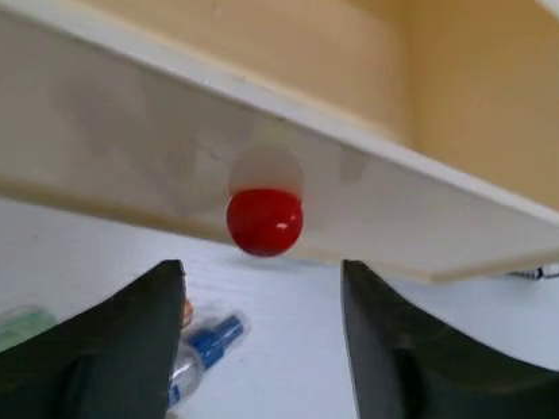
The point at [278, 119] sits 0.094 m from the camera.
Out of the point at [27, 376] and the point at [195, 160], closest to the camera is the point at [27, 376].
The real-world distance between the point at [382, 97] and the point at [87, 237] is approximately 0.185 m.
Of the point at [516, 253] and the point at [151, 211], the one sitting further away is the point at [516, 253].
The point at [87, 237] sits 0.304 m from the camera.
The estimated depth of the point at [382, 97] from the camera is 0.228 m.
